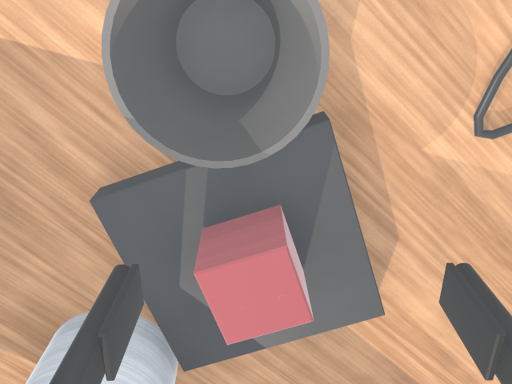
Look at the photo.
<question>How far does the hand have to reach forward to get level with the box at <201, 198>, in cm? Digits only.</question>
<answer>10</answer>
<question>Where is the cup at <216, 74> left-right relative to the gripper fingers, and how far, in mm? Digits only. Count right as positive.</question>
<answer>-34</answer>
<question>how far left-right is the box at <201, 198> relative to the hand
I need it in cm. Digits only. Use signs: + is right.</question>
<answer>-4</answer>
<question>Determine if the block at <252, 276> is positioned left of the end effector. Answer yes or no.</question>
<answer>yes</answer>
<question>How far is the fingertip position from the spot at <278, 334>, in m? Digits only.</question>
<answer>0.14</answer>
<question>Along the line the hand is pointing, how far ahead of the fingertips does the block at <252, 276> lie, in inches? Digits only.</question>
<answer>2</answer>
